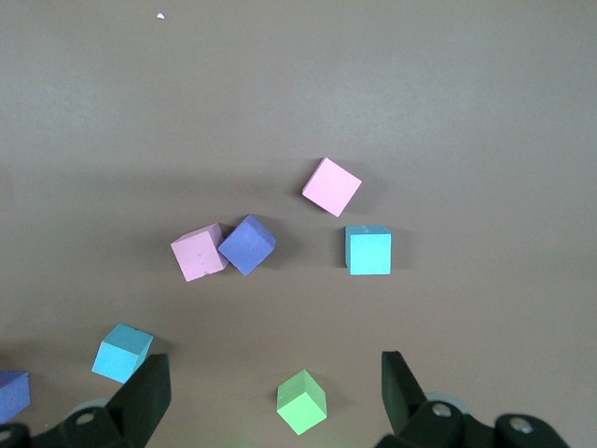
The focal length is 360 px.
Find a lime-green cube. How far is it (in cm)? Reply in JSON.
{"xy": [300, 402], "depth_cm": 57.6}
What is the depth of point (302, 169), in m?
0.551
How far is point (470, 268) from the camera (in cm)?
58.1
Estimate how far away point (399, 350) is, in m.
0.616
